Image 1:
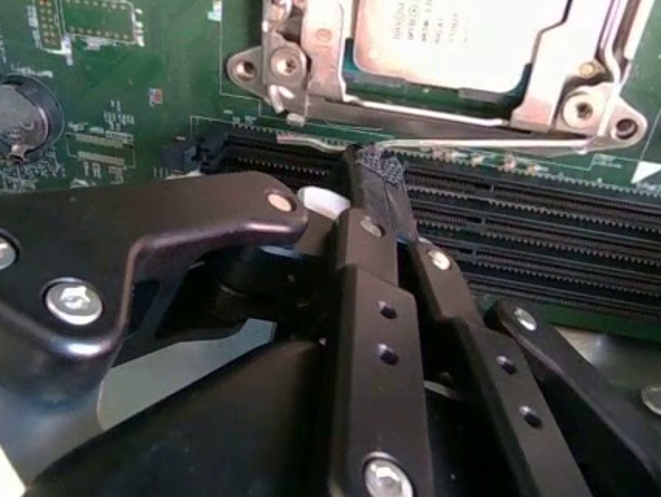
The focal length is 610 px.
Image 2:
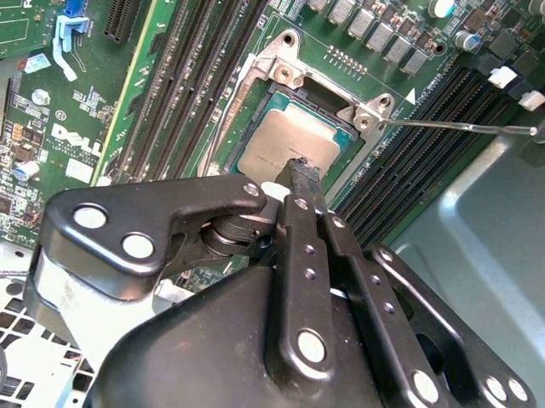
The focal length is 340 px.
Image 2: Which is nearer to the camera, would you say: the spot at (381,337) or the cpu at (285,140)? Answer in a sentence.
Looking at the spot at (381,337) and the cpu at (285,140), what sits nearer the lens is the spot at (381,337).
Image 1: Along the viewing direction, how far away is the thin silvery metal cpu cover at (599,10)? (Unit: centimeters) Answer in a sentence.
Seen from the camera, the thin silvery metal cpu cover at (599,10) lies at a depth of 13 centimeters.
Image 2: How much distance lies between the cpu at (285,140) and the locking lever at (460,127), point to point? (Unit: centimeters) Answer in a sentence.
From the cpu at (285,140) to the locking lever at (460,127) it is 8 centimeters.
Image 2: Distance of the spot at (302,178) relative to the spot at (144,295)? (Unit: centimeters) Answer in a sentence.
The real-world distance between the spot at (144,295) and the spot at (302,178) is approximately 9 centimeters.
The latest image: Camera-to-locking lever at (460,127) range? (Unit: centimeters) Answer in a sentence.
The distance from the camera to the locking lever at (460,127) comes out to 12 centimeters.
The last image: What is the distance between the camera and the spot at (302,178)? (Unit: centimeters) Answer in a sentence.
The distance from the camera to the spot at (302,178) comes out to 15 centimeters.
